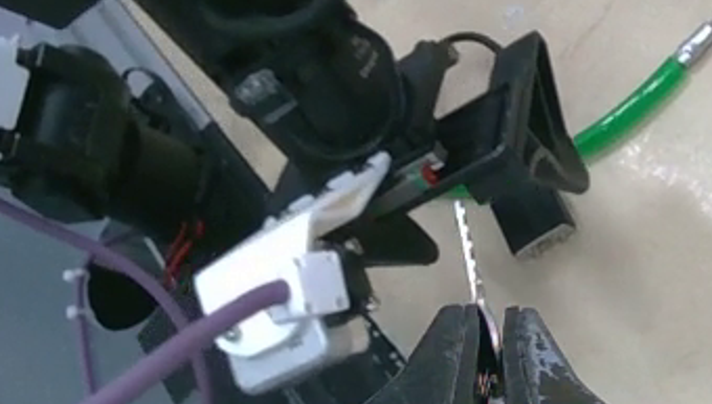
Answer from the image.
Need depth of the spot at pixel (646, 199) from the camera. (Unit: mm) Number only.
432
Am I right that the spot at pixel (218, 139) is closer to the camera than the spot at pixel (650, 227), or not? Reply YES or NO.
NO
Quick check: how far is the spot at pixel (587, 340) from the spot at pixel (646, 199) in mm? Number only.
74
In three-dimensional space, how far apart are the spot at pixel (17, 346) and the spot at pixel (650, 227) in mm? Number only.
467
